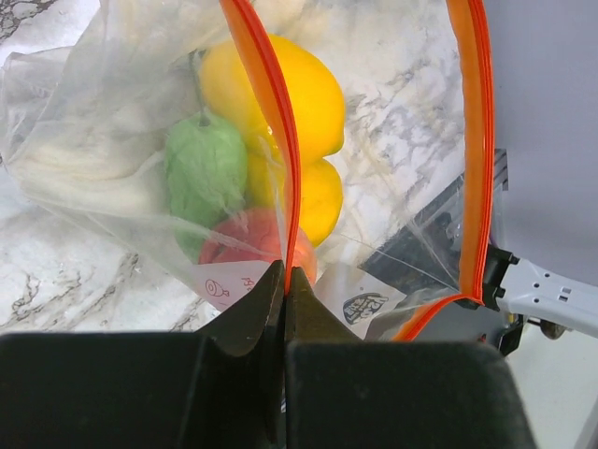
Which of the spot at (511, 105) and the spot at (100, 110) is the camera farther from? Reply in plain English.
Answer: As for the spot at (511, 105) and the spot at (100, 110), the farther away is the spot at (511, 105).
Between the spot at (18, 229) and the spot at (120, 246), which is further from where the shot was taken? Reply in plain English.
Answer: Comparing the spot at (18, 229) and the spot at (120, 246), the more distant object is the spot at (120, 246).
From where this photo was taken, how far away is the spot at (116, 189)? In centimetres, please. No need to be exact. Reply in plain English.
Answer: Seen from the camera, the spot at (116, 189) lies at a depth of 28 cm.
Determine the distance from the spot at (511, 105) to the spot at (45, 251). In centimetres, please. No need to be exact. Reply in plain English.
Answer: Between the spot at (511, 105) and the spot at (45, 251), the distance is 72 cm.
